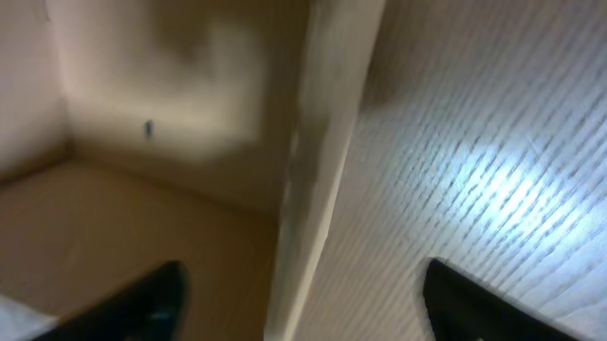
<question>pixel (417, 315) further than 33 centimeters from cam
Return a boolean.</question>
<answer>false</answer>
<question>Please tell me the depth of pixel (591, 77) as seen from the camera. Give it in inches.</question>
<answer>about 4.7 inches</answer>
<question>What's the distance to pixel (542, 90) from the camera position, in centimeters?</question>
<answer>about 12.4 centimeters</answer>
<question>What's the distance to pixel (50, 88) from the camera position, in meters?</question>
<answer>about 0.194 meters</answer>
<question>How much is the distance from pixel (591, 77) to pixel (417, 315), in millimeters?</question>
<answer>about 152 millimeters</answer>
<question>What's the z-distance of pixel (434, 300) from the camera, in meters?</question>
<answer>about 0.082 meters</answer>
